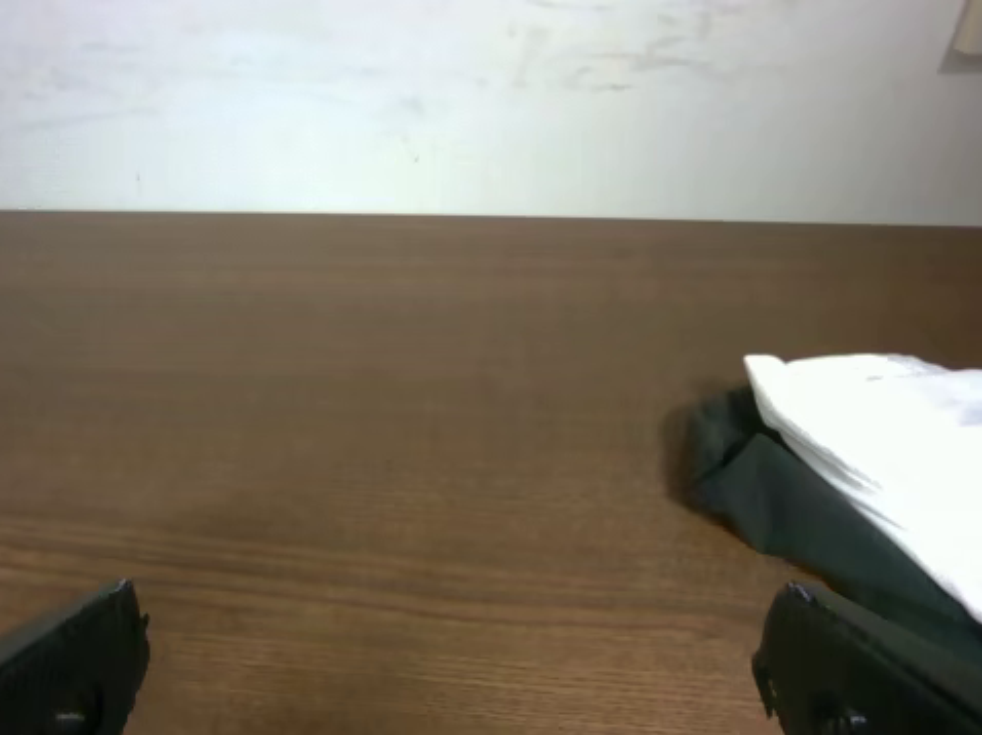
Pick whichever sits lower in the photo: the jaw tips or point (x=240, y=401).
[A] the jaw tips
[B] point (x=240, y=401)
A
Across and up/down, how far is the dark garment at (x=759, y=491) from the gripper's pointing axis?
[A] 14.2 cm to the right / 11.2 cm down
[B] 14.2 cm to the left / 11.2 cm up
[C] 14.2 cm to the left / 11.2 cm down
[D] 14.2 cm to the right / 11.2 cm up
A
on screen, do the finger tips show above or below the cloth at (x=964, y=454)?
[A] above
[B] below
B
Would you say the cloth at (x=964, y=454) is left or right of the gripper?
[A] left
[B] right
B
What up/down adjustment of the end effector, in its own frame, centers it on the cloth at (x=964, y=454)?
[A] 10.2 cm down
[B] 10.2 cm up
A
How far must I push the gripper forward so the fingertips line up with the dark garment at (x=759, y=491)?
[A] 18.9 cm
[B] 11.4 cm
A
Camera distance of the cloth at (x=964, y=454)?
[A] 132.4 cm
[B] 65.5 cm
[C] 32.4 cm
C
